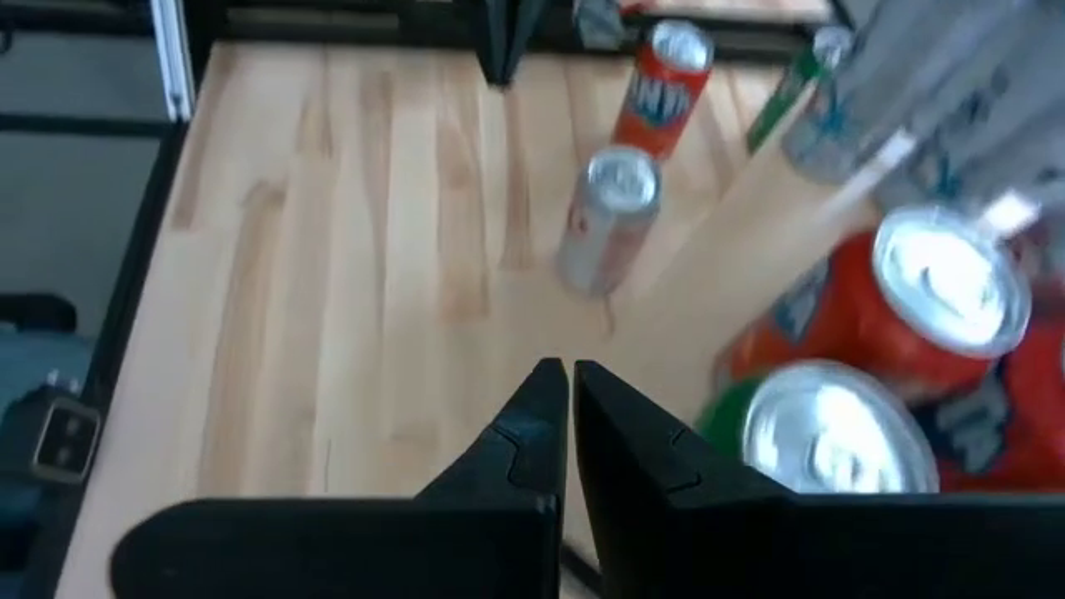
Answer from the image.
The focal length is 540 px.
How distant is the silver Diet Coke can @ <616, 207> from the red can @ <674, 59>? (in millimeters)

171 millimeters

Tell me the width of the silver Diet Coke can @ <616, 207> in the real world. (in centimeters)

5.9 centimeters

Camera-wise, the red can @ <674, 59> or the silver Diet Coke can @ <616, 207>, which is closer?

The silver Diet Coke can

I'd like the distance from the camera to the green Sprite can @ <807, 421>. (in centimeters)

14.9 centimeters

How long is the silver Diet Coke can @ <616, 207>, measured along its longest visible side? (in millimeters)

126 millimeters

